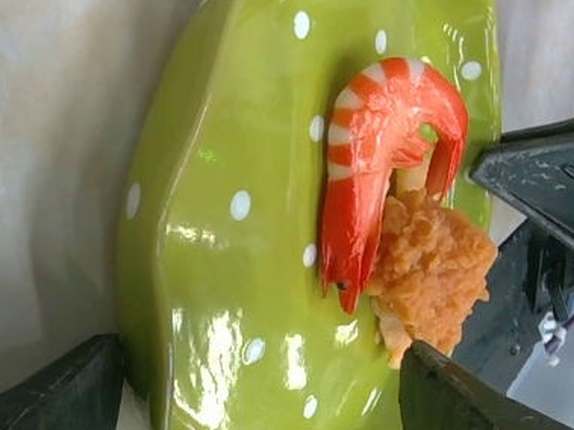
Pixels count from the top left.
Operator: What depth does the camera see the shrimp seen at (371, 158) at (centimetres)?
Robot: It's about 18.9 cm away.
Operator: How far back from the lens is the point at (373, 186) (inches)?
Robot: It's 7.6 in away.
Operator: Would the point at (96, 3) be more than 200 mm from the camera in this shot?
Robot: No
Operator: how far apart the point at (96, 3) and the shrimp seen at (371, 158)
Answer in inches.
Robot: 3.5 in or so.
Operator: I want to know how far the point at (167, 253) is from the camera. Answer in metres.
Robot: 0.144 m.
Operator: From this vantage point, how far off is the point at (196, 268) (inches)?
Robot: Looks like 6.1 in.
